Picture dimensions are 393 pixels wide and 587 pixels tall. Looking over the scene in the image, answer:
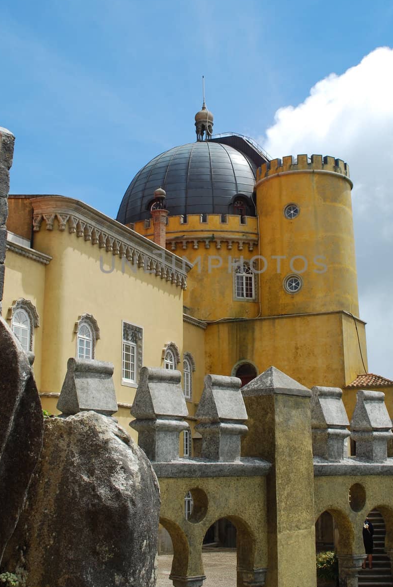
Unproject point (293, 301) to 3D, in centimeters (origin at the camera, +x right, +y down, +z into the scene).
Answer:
(385, 32, 3071)

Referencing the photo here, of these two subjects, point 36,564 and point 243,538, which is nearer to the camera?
point 36,564

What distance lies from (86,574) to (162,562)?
65.8 feet

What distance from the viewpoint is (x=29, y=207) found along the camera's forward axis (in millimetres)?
21044

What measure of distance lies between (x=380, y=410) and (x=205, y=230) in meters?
23.0

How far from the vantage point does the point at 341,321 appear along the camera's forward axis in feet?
94.7

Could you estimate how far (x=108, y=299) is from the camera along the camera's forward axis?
74.3 ft

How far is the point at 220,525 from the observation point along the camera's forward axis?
29603 millimetres

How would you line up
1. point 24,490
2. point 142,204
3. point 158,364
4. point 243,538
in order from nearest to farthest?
1. point 24,490
2. point 243,538
3. point 158,364
4. point 142,204

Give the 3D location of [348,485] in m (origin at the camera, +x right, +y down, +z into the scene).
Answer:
(1.85, 2.33, 9.50)

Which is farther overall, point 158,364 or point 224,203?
point 224,203

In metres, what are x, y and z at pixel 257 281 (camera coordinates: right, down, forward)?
(2.54, -0.49, 32.46)

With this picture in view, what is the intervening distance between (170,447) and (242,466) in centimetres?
92

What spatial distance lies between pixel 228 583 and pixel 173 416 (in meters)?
12.9

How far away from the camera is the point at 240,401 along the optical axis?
26.4 ft

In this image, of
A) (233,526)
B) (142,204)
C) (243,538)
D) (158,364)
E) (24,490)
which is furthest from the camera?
(142,204)

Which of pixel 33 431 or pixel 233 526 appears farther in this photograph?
pixel 233 526

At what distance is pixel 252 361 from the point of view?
30363 millimetres

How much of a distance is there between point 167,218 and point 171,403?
26.4m

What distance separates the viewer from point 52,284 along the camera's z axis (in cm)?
2052

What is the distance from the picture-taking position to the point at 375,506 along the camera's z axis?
9889 millimetres

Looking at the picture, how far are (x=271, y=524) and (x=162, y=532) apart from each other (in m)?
17.6

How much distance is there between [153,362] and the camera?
2498 cm
